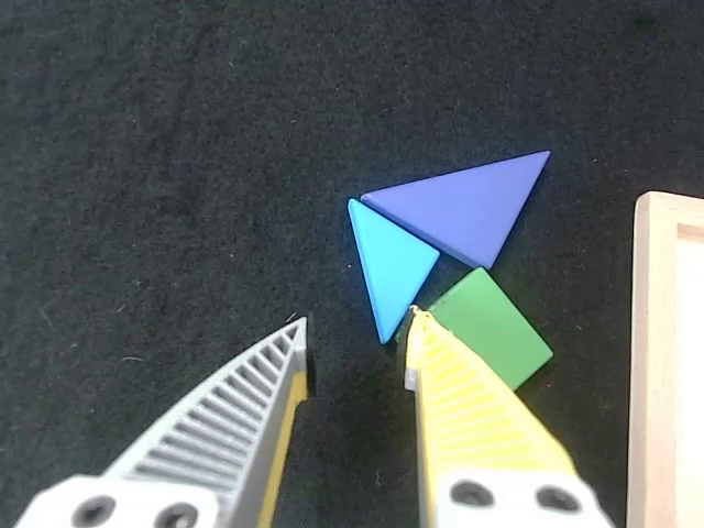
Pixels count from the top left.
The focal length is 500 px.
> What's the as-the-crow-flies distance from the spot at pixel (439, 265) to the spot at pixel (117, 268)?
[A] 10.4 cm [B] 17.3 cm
A
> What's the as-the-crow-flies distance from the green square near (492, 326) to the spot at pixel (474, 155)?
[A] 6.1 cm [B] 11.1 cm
A
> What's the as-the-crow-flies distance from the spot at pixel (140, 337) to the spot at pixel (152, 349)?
0.5 cm
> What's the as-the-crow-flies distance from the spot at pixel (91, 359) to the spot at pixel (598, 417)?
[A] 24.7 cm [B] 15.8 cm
B
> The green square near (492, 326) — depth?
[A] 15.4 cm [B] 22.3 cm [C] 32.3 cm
A
